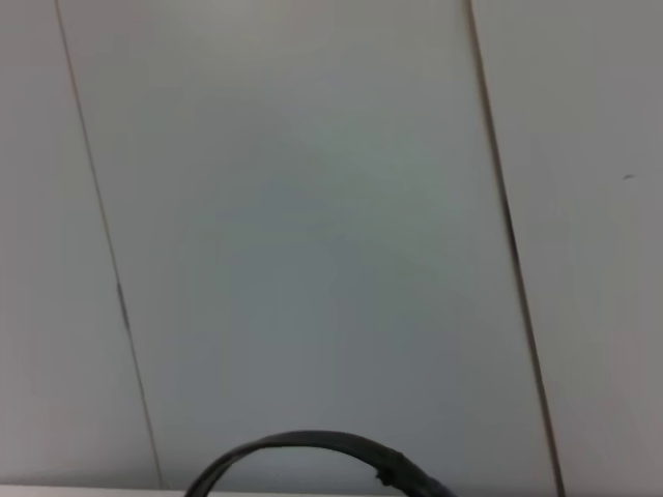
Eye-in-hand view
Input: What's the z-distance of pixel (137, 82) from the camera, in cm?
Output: 57.4 centimetres or so.
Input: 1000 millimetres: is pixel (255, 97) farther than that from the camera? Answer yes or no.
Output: no
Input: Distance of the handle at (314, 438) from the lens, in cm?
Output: Somewhere near 54.8 centimetres.
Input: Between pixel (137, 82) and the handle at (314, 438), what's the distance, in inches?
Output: That's roughly 14.0 inches.
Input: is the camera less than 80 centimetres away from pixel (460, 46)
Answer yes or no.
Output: yes
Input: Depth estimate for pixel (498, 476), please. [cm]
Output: It's 48.1 centimetres away.
